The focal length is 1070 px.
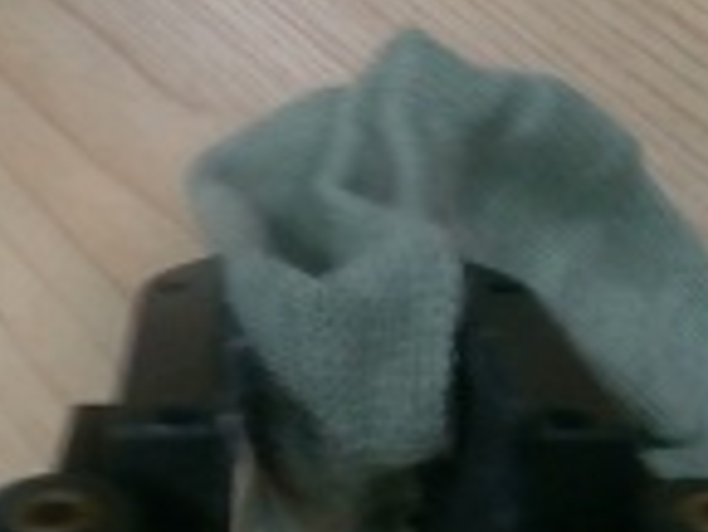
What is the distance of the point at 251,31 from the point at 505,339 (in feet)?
0.29

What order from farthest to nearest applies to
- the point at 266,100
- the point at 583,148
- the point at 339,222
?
the point at 266,100
the point at 583,148
the point at 339,222

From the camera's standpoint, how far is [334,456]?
0.09 metres

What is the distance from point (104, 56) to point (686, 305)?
91 mm

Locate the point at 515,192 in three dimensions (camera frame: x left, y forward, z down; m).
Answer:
(-0.020, 0.138, -0.009)

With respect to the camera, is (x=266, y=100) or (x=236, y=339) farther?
(x=266, y=100)

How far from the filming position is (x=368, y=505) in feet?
0.33

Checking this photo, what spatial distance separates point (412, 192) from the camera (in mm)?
121

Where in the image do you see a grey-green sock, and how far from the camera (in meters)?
(559,207), 0.139 meters

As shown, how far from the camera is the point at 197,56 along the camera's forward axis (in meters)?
0.16

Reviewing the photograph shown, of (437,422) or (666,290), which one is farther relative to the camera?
(666,290)

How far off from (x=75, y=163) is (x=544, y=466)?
101mm

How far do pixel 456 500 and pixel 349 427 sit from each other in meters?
0.01

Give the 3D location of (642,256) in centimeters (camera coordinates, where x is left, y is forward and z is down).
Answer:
(-3.6, 13.9, -0.1)

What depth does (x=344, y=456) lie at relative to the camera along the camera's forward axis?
0.09 m

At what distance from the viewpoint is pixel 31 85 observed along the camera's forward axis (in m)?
0.16

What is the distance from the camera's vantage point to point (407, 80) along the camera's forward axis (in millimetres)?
129

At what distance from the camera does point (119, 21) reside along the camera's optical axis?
16.4 centimetres
